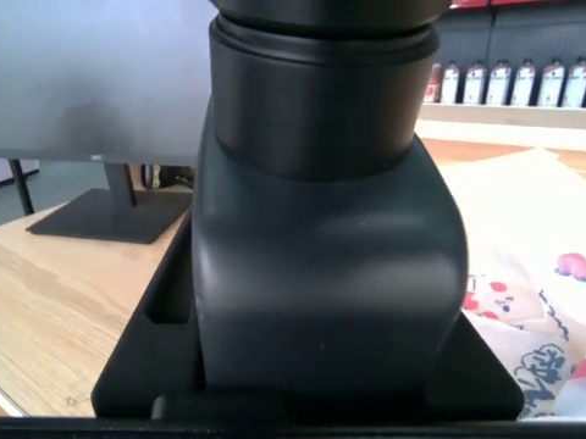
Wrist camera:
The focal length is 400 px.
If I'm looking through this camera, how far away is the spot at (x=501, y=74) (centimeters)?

153.6cm

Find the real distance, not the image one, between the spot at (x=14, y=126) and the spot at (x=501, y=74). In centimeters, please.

156.6cm

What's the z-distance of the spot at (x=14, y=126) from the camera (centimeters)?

59.3cm

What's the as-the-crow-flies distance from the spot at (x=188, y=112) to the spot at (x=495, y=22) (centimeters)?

152.0cm

